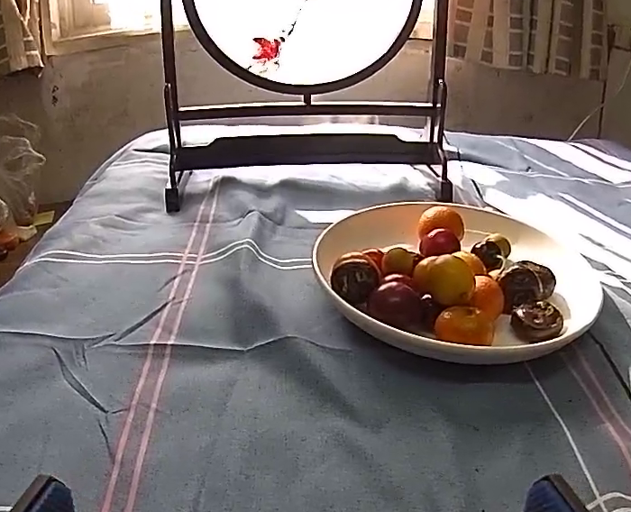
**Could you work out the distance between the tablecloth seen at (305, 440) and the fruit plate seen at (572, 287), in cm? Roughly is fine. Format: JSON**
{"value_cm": 29}

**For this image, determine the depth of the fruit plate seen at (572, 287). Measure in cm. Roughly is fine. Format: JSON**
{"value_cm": 47}

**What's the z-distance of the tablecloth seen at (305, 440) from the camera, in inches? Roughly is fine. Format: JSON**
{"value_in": 13}

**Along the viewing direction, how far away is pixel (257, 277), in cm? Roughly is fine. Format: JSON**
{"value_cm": 48}

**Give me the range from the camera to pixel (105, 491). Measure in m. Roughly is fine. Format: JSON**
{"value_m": 0.29}

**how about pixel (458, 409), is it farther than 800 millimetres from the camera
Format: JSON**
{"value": false}

